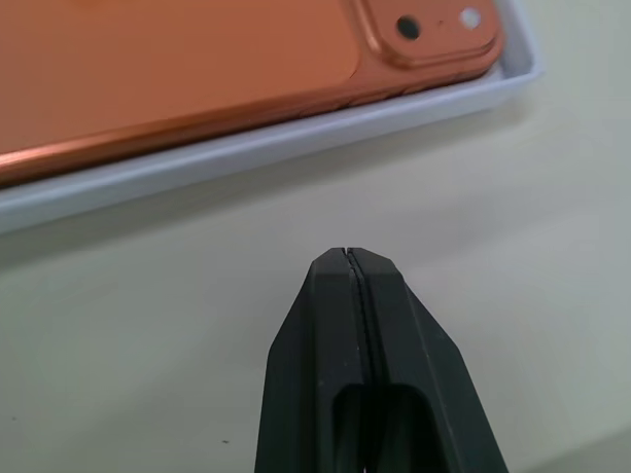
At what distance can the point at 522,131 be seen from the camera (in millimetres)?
140

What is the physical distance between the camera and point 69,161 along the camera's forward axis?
0.10 meters

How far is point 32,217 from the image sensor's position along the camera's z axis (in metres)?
0.10

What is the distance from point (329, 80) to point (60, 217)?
7.9 cm

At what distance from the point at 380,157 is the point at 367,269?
55mm

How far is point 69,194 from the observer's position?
9.7cm

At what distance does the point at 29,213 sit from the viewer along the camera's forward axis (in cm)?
9.8

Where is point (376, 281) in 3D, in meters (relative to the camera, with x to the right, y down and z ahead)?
(0.011, 0.008, 0.076)

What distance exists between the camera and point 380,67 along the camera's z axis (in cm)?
11.5

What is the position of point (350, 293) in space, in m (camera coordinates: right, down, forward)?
(0.006, 0.010, 0.073)

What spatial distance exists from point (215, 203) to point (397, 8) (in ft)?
0.25

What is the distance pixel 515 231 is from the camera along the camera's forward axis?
132mm

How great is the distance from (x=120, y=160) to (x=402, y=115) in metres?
0.08

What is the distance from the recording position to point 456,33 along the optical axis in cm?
12.1

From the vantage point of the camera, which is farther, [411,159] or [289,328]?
[411,159]

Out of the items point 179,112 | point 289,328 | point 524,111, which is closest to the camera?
point 289,328

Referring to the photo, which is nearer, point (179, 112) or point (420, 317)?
point (420, 317)

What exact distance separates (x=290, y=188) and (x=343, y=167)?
0.02 meters

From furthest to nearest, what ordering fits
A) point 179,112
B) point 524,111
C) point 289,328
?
1. point 524,111
2. point 179,112
3. point 289,328

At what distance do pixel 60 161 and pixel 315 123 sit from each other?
65mm

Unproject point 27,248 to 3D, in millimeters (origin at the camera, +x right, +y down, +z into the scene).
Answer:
(-72, 3, 100)

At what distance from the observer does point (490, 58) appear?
125mm

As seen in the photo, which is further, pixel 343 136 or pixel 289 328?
pixel 343 136
